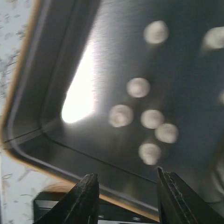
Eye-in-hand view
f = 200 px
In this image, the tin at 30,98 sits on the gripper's left.
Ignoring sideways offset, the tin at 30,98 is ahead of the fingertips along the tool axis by 65 millimetres.
